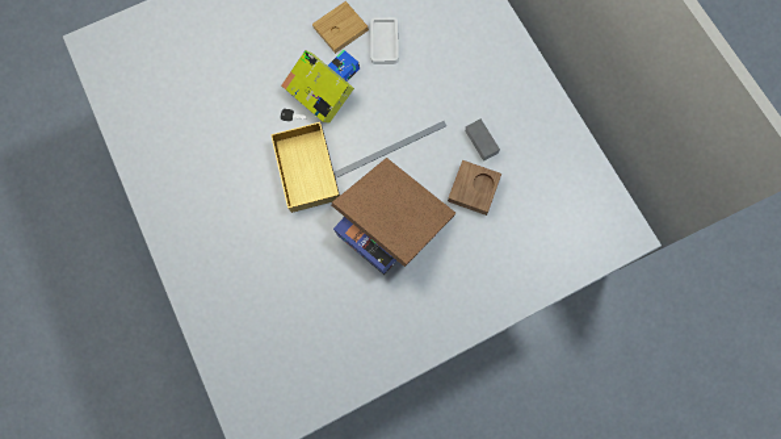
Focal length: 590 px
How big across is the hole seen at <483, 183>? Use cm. 4 centimetres
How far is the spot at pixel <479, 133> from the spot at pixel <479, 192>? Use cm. 12 centimetres
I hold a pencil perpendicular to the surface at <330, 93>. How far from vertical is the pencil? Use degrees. 25 degrees
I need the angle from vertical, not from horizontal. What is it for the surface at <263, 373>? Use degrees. 90 degrees
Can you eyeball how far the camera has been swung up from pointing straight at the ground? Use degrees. 14 degrees
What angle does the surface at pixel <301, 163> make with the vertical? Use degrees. 90 degrees
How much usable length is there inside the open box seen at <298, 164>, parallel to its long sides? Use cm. 15 centimetres
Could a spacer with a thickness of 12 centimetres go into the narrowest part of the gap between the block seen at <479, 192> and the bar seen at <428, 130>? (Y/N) N
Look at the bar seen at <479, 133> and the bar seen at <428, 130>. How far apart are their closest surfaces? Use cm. 4 centimetres
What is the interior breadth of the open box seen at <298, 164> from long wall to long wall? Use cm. 9 centimetres
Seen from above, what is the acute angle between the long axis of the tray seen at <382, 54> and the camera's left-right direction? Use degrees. 89 degrees
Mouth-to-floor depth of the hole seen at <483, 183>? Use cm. 1 centimetre
